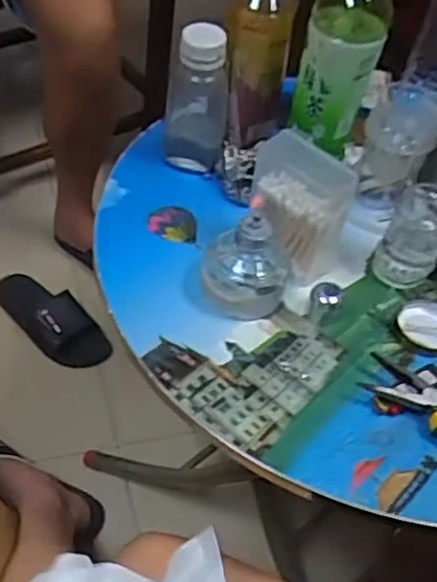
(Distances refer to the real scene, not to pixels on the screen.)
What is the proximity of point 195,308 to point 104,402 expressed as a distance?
0.570 m

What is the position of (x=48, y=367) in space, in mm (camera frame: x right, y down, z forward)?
(-292, 135, 1104)

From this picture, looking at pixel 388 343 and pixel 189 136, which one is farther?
pixel 189 136

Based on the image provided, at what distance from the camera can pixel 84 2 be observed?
3.137 feet

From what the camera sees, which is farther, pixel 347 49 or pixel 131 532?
pixel 131 532

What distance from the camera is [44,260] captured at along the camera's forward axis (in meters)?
1.254

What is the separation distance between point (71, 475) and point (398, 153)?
63.4 cm

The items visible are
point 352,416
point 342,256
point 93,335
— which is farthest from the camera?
point 93,335

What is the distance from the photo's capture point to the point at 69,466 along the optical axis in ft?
3.158

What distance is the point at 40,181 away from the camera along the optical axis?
1.357m

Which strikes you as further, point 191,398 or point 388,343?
point 388,343

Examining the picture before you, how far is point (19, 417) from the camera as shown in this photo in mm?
1086

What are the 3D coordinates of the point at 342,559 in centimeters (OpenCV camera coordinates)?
(16.8, 36.5, 85.5)

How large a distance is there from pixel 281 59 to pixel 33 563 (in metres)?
0.565

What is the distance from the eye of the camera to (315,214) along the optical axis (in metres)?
0.557

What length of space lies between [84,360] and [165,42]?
71.7cm

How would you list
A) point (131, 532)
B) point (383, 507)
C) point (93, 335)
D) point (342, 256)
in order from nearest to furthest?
point (383, 507)
point (342, 256)
point (131, 532)
point (93, 335)

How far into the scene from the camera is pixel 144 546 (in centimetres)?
56.7

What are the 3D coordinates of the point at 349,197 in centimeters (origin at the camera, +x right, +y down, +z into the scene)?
(10.3, -7.0, 55.8)

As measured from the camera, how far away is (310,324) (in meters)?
0.574

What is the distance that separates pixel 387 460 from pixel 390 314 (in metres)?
0.154

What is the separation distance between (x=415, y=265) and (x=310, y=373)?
0.151 m

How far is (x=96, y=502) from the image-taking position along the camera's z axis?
931 millimetres
